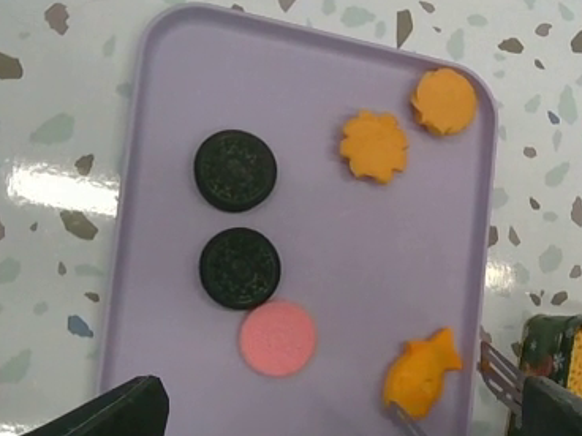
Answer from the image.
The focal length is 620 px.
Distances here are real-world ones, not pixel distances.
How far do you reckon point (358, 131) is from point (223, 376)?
16.3 centimetres
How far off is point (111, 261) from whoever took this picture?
34.7 centimetres
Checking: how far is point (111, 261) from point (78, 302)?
2.9 centimetres
